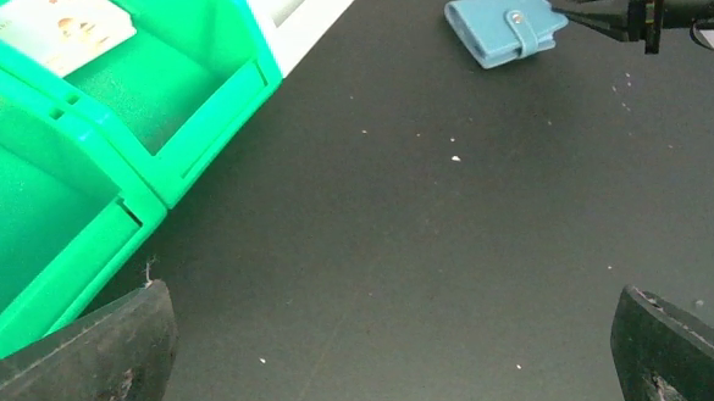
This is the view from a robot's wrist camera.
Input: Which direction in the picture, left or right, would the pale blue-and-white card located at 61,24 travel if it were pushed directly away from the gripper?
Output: Left.
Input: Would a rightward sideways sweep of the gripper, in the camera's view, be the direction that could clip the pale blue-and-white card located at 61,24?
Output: No.
